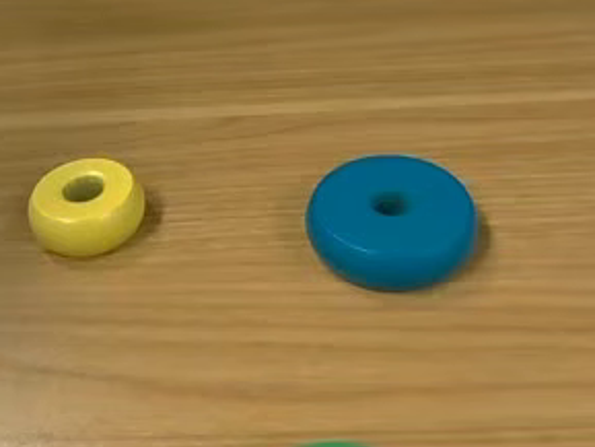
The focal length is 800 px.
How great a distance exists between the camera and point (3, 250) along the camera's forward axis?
338 mm

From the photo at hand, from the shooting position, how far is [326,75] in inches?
17.21

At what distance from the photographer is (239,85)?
1.421ft

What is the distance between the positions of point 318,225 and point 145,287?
2.88 inches

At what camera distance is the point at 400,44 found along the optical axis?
0.460 metres

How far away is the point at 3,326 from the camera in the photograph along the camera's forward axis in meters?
0.305

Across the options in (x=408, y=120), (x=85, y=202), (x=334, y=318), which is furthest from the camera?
(x=408, y=120)

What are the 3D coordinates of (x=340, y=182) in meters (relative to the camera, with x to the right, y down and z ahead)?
(0.018, -0.017, 0.332)

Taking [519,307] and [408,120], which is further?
[408,120]

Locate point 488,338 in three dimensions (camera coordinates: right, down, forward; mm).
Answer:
(68, 41, 295)

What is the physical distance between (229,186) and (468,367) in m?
0.138

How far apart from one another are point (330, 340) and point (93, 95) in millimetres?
213

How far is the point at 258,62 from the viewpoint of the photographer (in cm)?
45.0

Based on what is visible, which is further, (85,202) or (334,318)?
(85,202)

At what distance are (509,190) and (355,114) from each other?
0.091m

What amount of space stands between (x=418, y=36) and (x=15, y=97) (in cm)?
23.4

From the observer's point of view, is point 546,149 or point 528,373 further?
point 546,149

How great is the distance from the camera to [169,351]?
29.4cm

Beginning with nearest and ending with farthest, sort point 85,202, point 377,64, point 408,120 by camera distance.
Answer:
point 85,202, point 408,120, point 377,64

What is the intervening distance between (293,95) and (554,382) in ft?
0.678

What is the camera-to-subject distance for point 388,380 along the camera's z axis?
0.926ft

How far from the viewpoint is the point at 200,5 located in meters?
0.510

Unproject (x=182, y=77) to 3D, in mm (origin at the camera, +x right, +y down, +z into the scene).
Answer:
(-65, -82, 441)
